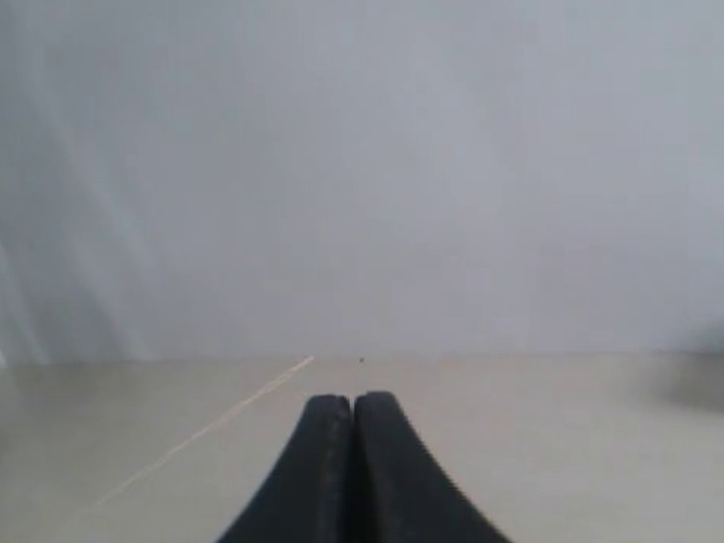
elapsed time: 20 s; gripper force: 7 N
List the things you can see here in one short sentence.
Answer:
I can see a dark gripper, a pale flat surface with a thin light line and a tiny dark speck on it, a plain greyish wall, and a blurry dark shape at the right edge.
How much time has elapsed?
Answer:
20 seconds
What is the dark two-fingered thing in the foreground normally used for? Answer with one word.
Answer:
Grasping
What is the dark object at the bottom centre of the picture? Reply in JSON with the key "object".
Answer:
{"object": "gripper"}
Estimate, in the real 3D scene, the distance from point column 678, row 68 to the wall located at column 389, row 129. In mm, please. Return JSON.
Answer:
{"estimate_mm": 320}
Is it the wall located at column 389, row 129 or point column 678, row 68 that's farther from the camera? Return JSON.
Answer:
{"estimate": "wall located at column 389, row 129"}
